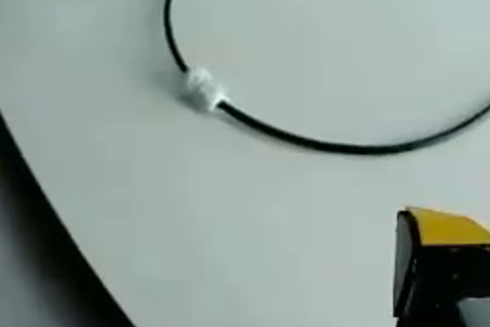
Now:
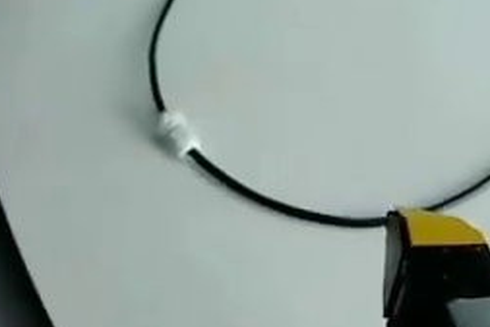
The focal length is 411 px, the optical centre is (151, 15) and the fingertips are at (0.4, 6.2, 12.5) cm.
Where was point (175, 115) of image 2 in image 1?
[199, 72]
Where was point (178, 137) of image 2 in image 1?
[206, 91]
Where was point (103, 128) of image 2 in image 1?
[129, 95]
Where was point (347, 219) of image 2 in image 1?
[367, 147]
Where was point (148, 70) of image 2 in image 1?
[165, 37]
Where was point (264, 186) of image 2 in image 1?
[292, 126]
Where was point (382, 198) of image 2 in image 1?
[394, 127]
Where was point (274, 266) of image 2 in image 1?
[311, 197]
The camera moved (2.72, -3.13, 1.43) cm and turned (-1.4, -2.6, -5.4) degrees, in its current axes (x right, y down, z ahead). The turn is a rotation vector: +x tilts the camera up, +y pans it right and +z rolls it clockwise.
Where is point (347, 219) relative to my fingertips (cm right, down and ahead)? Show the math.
In image 1: (367, 147)
Lens distortion: too large to triangulate
Depth by eye ≈ 20.4 cm
Right of the camera ≈ 11.7 cm
Down from the camera ≈ 12.2 cm
Offset = (right, down, depth) − fingertips = (11.7, 12.2, 20.4) − (0.4, 6.2, 12.5) = (11.3, 6.0, 7.9) cm
Between the fingers? no
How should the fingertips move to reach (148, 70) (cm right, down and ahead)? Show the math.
In image 1: (165, 37)
Lens distortion: small
With the camera's turn undone = (165, 37) rotated by (1.4, 2.6, 5.4) degrees = (182, 29)
Disparity in y = 29 − 70 = -41 px
Pixels from centre = 29 − 15 = 14 px
Depth = (focal length × move down − pixels from centre × move ahead) ÷ disparity = (411 × (-3.13) − 14 × 1.43) ÷ (-41) = (-1286.43 − 20.02) ÷ (-41) = -1306.45 ÷ (-41) = 31.9 cm
Right of the camera = (x − centre x) × depth ÷ focal length = (148 − 151) × 31.9 ÷ 411 = -0.2 cm
Down from the camera = (y − centre y) × depth ÷ focal length = (70 − 15) × 31.9 ÷ 411 = 4.3 cm
Offset = (right, down, depth) − fingertips = (-0.2, 4.3, 31.9) − (0.4, 6.2, 12.5) = (-0.6, -1.9, 19.4) cm
Between the fingers? no
